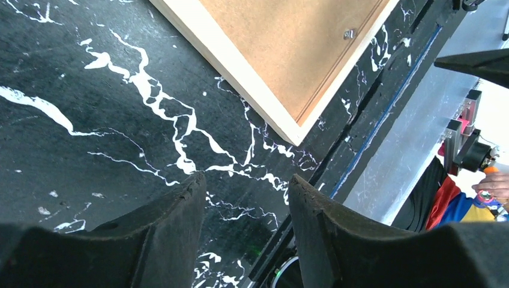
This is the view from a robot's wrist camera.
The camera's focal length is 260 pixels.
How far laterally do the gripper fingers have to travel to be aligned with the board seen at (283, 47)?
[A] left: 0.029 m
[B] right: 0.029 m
B

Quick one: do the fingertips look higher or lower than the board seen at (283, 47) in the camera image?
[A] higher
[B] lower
B

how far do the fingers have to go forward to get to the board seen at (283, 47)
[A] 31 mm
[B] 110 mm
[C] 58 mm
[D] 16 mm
B

